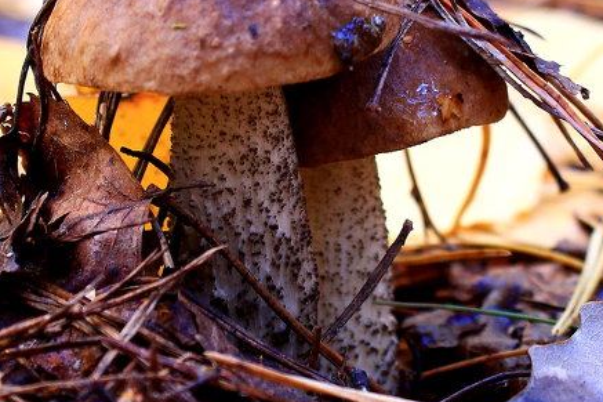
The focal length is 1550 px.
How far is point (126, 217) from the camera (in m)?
0.227
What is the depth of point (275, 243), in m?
0.246
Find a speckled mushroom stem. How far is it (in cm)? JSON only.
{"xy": [247, 205], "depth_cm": 24.3}
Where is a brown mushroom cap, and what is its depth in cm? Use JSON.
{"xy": [220, 0], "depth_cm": 20.9}
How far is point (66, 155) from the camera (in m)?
0.236
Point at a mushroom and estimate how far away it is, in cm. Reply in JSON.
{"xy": [269, 91], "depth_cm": 23.7}
